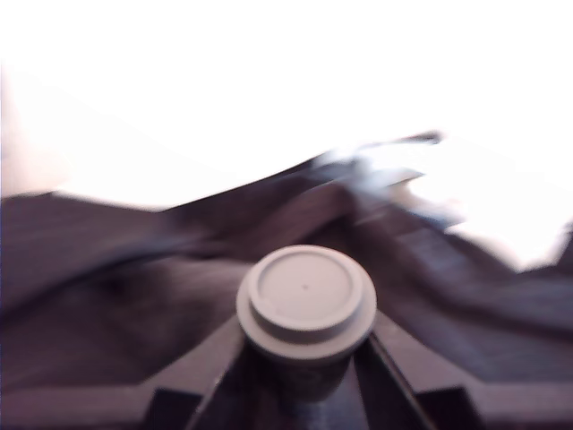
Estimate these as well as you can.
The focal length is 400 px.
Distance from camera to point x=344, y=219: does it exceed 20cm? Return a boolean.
true
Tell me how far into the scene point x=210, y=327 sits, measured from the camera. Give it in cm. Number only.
29.2
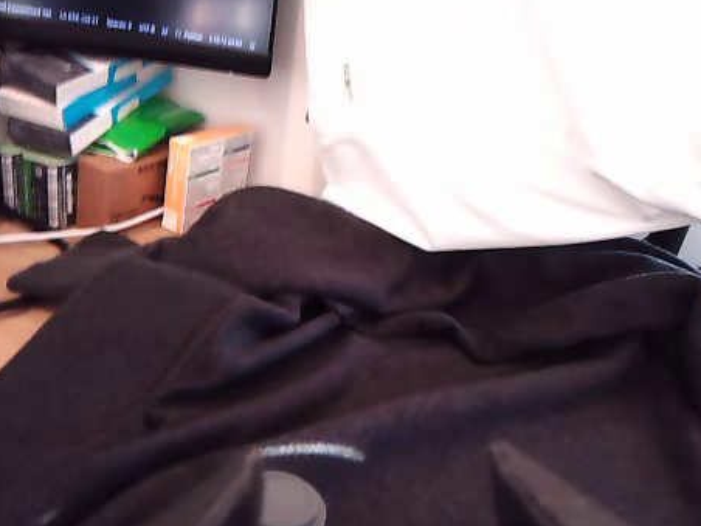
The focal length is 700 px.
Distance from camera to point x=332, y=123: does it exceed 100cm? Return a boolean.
false
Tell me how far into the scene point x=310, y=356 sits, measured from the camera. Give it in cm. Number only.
40.4
